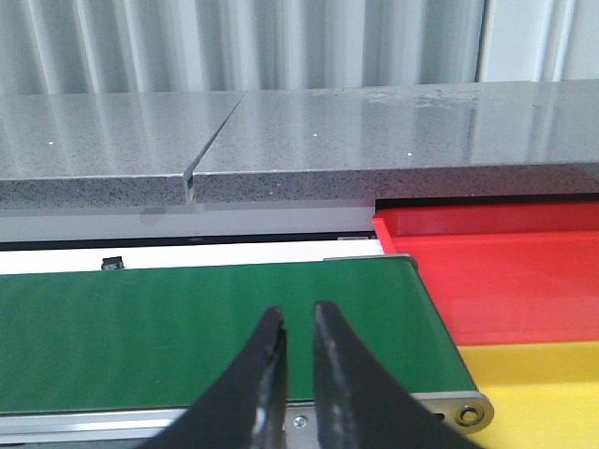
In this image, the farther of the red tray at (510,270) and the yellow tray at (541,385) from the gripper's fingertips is the red tray.
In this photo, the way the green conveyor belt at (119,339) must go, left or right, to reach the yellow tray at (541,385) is right.
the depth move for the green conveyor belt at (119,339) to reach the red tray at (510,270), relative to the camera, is farther
